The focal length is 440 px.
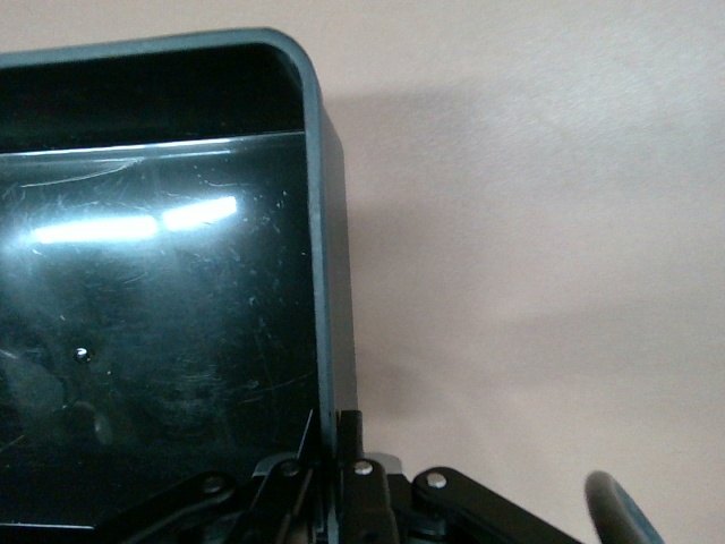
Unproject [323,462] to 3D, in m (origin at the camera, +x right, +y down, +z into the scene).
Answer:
(-0.012, 0.056, 0.129)

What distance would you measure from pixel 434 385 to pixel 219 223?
13.9cm

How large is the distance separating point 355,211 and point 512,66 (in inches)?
3.86

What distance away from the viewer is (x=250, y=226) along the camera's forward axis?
0.690 feet

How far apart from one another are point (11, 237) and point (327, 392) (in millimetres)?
205

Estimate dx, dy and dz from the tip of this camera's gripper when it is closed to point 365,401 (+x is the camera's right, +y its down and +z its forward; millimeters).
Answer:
(11, 10, 76)

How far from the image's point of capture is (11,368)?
9.35 inches

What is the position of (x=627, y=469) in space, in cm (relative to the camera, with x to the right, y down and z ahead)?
(14.1, 10.6, 23.4)

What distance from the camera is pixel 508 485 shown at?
243 mm

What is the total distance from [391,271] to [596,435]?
14.1 cm

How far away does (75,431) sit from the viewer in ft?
0.79

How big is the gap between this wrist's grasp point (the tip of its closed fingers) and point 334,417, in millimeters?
37

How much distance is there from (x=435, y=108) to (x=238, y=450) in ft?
0.66

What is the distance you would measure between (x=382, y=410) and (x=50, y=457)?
7.37 inches

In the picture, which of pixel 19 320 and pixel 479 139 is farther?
pixel 19 320

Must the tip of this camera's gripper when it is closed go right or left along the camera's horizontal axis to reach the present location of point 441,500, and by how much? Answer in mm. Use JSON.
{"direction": "right", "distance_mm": 28}

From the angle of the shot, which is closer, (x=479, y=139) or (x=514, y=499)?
(x=479, y=139)

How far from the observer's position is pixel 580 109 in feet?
0.65

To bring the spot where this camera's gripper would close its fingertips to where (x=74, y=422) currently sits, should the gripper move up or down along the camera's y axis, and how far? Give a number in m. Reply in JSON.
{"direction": "down", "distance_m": 0.022}

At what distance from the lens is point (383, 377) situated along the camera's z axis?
23.6 cm

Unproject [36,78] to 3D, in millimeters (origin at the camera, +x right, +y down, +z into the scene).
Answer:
(-92, -54, 121)

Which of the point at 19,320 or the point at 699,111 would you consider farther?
the point at 19,320

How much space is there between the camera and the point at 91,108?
14.9 centimetres

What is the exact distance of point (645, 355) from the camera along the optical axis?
220mm

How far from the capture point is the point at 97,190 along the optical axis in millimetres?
213
